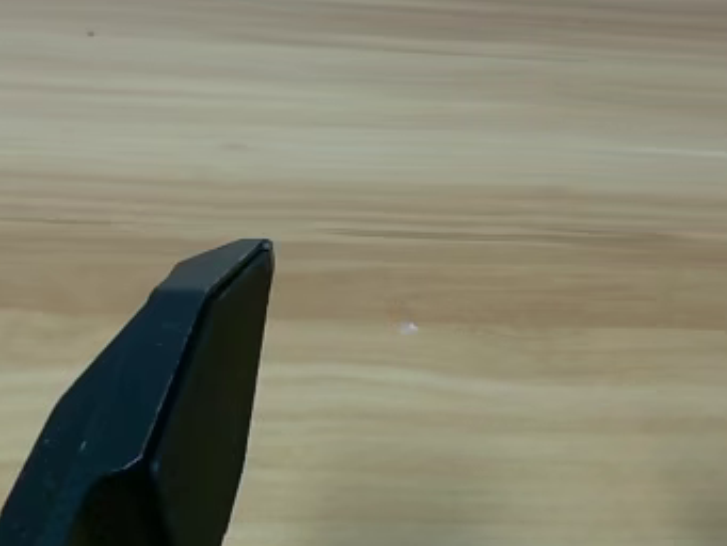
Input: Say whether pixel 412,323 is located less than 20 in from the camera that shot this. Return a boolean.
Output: true
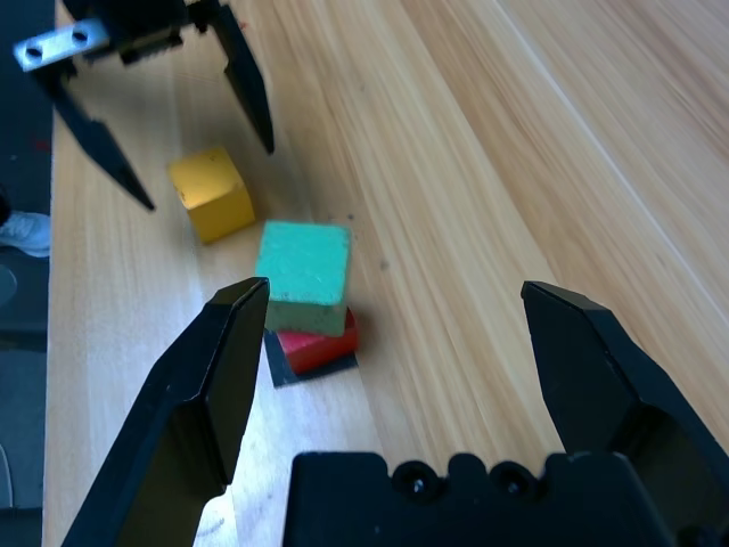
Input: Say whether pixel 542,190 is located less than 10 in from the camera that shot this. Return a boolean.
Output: false
